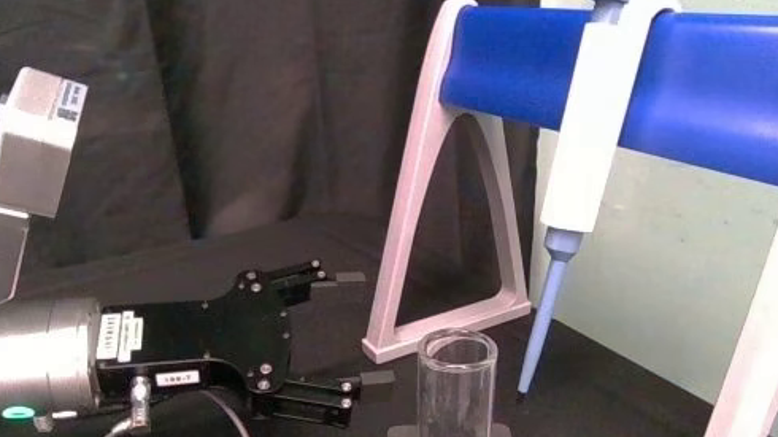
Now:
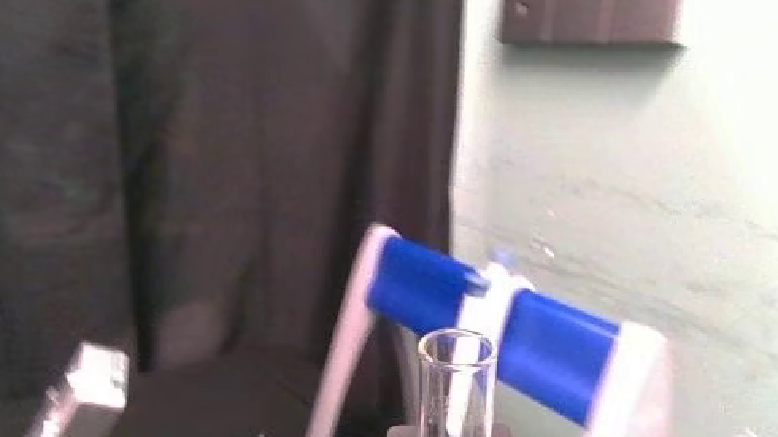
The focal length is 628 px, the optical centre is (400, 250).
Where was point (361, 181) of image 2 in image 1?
[428, 9]
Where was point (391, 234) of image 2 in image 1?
[466, 4]
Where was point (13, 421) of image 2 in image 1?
[56, 287]
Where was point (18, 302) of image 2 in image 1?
hidden
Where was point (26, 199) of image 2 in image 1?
[36, 29]
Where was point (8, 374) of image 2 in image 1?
[48, 239]
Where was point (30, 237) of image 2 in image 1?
hidden
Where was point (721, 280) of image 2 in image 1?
out of view
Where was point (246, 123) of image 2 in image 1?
out of view
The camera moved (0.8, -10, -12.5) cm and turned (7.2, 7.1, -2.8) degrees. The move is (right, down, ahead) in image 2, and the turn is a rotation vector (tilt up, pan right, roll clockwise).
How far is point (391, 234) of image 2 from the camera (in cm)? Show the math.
Same point in image 1: (466, 4)
Lens distortion: small
With the camera's turn undone = (466, 4) rotated by (-7.2, -7.1, 2.8) degrees = (396, 94)
Parallax in y = 94 - 234 = -140 px
Pixels from centre = 94 - 250 = -156 px
Depth = (focal length · move down - pixels from centre · move ahead) / parallax = (628 · (-10) - (-156) · (-12.5)) / (-140) = (-6280 - 1950) / (-140) = -8230 / (-140) = 58.8 cm
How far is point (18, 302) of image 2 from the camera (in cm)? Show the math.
Same point in image 1: hidden, so can't triangulate
Depth ≈ 72.4 cm
